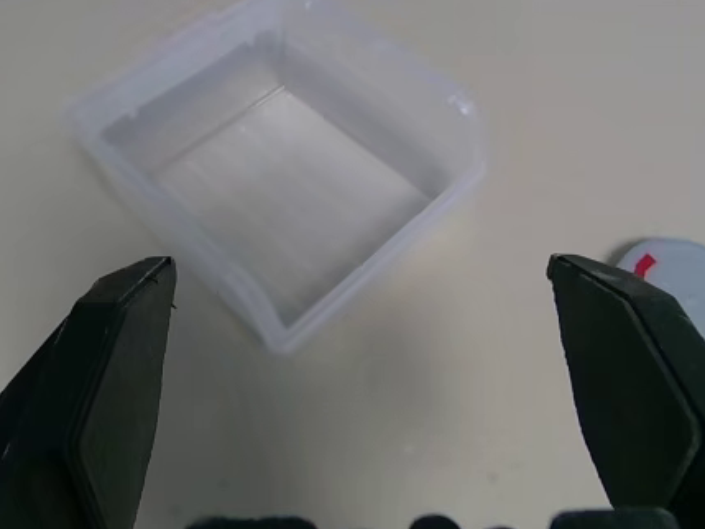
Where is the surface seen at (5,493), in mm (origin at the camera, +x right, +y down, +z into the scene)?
(-38, 25, 70)

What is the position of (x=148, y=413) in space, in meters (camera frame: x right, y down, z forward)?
(-0.034, 0.025, 0.106)

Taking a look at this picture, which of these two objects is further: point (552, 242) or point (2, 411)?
point (552, 242)

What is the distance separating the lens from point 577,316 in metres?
0.116

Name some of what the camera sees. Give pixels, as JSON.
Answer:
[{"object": "small round grey cap", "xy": [691, 294]}]

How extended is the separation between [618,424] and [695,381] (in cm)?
1.7

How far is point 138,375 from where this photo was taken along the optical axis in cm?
10.2

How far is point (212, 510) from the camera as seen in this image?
0.590 ft

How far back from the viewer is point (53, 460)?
7.5 cm

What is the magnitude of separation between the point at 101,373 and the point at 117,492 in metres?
0.016

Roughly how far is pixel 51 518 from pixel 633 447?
7.8 centimetres

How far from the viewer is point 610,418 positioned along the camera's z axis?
0.102 m

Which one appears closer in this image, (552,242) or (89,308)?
(89,308)

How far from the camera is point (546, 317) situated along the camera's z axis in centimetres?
21.3

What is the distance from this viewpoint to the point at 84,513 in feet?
0.261

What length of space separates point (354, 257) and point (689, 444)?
0.152 meters

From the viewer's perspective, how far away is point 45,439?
76 mm
